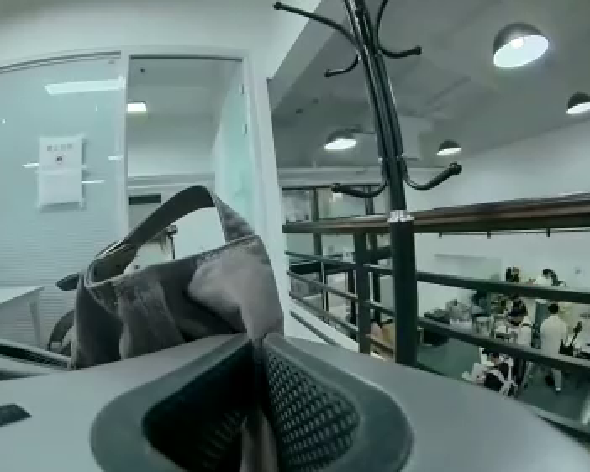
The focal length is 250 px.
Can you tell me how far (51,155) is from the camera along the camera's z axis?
46.56 inches

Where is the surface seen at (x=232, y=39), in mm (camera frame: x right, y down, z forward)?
(-453, -1559, 1626)

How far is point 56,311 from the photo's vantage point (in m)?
1.230

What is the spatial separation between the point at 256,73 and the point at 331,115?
10.788 feet

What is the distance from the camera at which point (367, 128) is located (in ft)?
15.830

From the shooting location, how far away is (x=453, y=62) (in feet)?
10.482

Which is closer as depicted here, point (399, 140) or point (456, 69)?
point (399, 140)

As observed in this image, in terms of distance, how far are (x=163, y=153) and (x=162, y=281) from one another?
14.626ft

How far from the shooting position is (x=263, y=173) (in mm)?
1769

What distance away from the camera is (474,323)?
5866mm

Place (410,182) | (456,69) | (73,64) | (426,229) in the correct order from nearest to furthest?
(410,182)
(426,229)
(73,64)
(456,69)

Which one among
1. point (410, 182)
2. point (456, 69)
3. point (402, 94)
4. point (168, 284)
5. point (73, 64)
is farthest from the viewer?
point (402, 94)

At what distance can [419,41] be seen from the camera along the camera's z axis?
8.989 feet

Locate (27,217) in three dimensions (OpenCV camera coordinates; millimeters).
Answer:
(-1745, -77, 1133)

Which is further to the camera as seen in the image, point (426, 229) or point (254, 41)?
point (254, 41)

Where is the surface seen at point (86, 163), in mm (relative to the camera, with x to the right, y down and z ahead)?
(-1368, -459, 1296)

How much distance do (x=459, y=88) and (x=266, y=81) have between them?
4189 mm

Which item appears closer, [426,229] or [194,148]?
[426,229]

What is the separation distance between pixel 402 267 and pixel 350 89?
432.1 centimetres

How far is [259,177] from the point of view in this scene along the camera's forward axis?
5.787ft

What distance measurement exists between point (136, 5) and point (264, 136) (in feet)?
5.093

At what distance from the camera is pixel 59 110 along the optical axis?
3.872ft

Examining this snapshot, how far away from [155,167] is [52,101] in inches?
104.62
